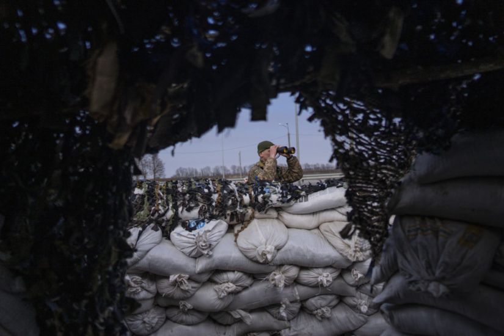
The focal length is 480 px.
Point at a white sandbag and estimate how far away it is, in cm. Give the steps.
Location: (443, 253)
Edge pixels: (395, 245), (492, 260)
Span in pixels = √((492 − 395)² + (260 − 245)²) = 98 px
Actual span ≈ 46.0 cm
Distance from the camera = focal length × actual span ÷ span in pixels = 480 × 46.0 ÷ 98 = 225.3 cm
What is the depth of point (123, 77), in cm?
176.6
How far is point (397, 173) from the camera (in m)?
2.437
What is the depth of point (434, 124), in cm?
215.2
